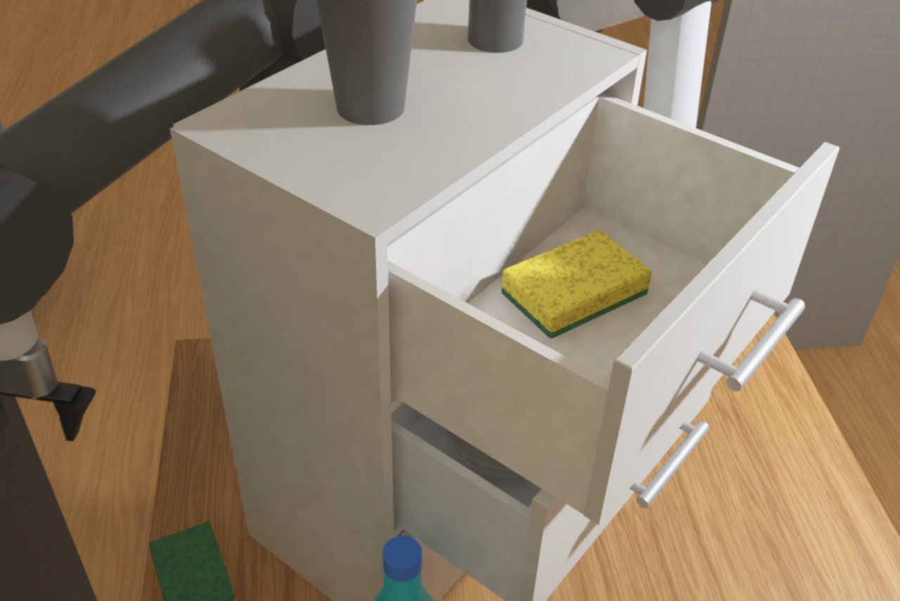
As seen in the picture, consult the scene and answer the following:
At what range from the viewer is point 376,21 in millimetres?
629

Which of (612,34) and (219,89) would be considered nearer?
(219,89)

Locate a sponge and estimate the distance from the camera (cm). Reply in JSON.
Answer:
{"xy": [575, 283], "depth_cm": 76.7}

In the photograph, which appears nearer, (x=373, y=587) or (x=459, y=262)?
(x=459, y=262)

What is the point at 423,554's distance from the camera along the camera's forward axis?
85.2 cm

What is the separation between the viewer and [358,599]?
903 millimetres

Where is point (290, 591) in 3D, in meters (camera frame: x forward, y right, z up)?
(0.954, -0.160, -0.292)

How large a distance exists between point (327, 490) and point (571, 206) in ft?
1.097

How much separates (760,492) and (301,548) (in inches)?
20.07

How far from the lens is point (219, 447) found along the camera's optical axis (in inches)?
42.91

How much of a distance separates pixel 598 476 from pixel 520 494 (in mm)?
250

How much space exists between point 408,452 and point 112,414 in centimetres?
175.4

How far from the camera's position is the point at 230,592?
91.1cm

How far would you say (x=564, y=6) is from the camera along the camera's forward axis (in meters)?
1.085

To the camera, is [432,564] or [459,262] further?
[432,564]

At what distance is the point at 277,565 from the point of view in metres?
0.976

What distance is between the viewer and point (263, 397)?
0.809 meters

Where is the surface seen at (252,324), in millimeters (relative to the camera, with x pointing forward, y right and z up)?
(752, -156, -19)
